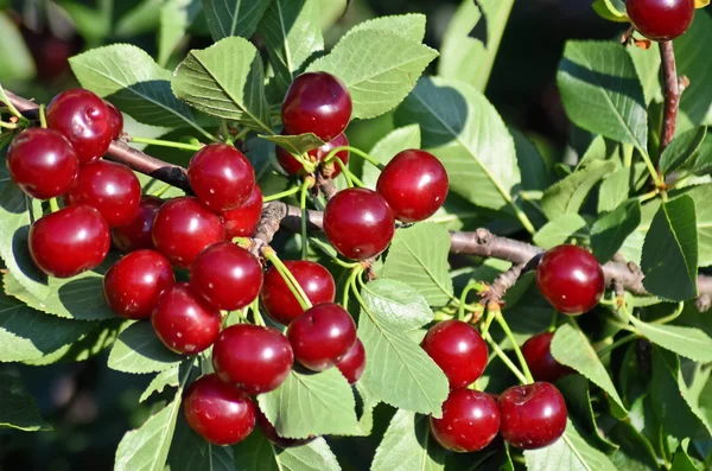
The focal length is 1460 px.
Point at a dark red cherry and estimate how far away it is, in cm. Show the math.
Position in the image: (69, 241)
Endpoints: (31, 254), (108, 227)
Apparent size = sqrt((108 - 31)^2 + (254 - 227)^2) = 82 px
Real size: about 2.0 cm
Depth = focal length * real size / apparent size = 1460 * 2.0 / 82 = 35.6 cm
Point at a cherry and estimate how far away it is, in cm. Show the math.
Position in the image: (253, 357)
Endpoints: (213, 349), (291, 366)
Apparent size = sqrt((291 - 213)^2 + (366 - 349)^2) = 80 px
Real size: about 2.0 cm
Depth = focal length * real size / apparent size = 1460 * 2.0 / 80 = 36.5 cm
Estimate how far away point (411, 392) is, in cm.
38.2
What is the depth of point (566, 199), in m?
0.468
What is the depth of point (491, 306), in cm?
43.2
